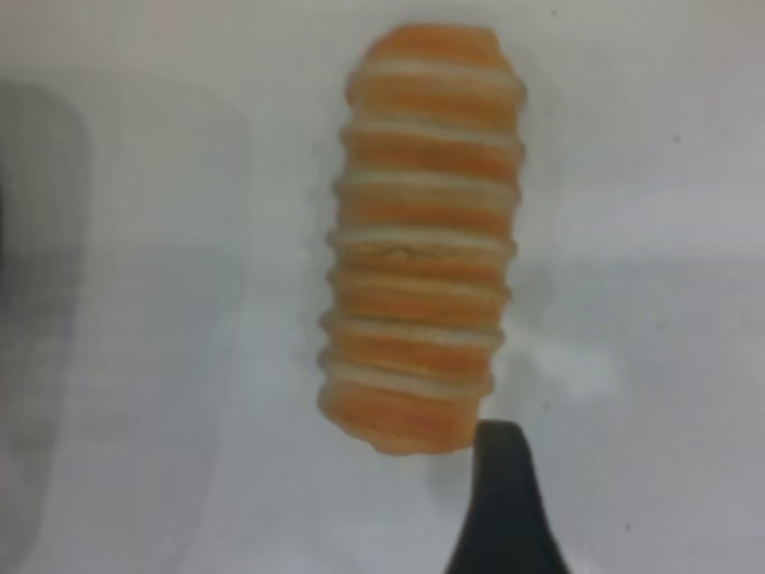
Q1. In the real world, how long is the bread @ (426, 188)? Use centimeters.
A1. About 14.2 cm.

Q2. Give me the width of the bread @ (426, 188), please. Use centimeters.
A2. It measures about 6.2 cm.

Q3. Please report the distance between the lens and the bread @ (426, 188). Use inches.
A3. Maybe 9.0 in.

